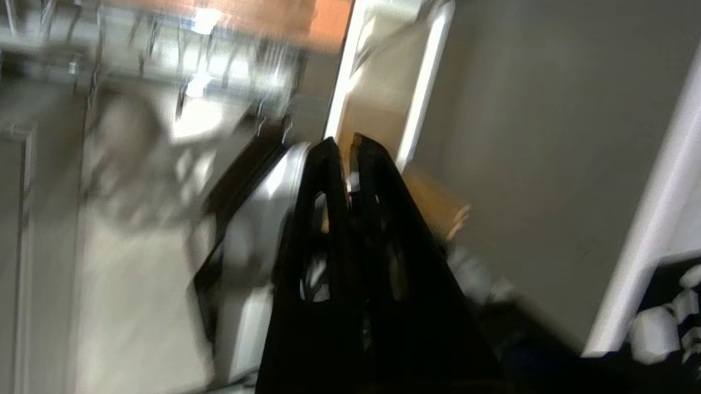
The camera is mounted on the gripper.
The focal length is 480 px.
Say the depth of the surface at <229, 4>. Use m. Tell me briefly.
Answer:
About 0.349 metres from the camera.
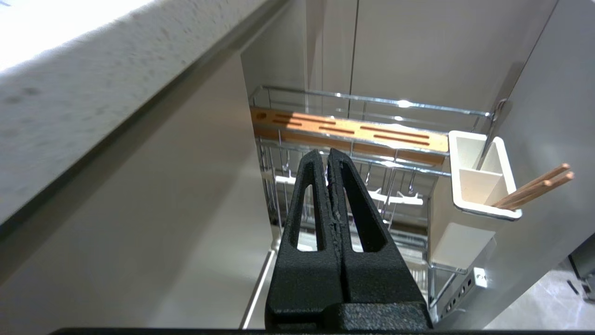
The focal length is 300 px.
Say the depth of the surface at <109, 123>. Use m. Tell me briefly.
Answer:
About 0.133 metres from the camera.
